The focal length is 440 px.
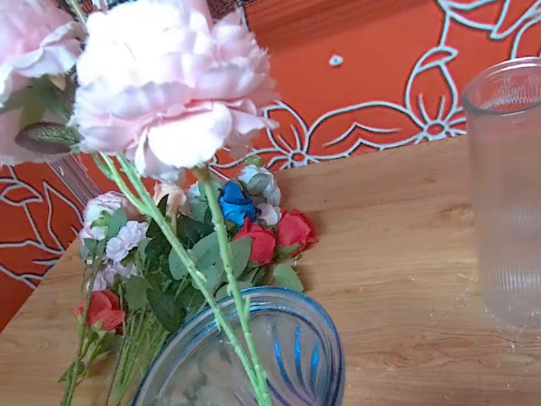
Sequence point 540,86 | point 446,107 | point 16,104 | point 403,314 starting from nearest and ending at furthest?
point 16,104
point 540,86
point 403,314
point 446,107

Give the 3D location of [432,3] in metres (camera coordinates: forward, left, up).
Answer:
(0.562, -0.204, 0.230)

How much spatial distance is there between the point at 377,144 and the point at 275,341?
542 millimetres

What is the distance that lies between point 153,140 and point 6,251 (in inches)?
33.02

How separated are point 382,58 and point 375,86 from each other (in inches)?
1.50

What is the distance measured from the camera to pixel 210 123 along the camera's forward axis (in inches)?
6.56

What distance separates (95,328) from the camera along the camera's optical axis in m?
0.59

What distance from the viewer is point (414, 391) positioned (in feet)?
1.21

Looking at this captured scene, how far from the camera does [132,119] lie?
16.8 centimetres

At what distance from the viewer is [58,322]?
72.1 centimetres

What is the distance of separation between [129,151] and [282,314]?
95mm

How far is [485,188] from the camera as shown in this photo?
1.045 feet

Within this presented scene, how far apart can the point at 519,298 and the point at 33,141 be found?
359mm

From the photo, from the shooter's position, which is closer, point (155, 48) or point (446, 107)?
point (155, 48)

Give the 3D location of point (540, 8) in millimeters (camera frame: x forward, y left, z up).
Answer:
(521, -321, 214)

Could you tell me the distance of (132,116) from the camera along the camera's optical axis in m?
0.17

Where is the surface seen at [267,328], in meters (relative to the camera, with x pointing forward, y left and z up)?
(0.212, 0.001, -0.058)

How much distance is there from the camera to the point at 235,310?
21.7 centimetres

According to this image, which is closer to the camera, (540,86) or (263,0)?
(540,86)

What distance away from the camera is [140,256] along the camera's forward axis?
58.3cm

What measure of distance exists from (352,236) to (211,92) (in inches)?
16.65

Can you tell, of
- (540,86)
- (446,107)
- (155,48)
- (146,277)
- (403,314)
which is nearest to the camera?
(155,48)

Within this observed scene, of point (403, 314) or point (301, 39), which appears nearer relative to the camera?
point (403, 314)
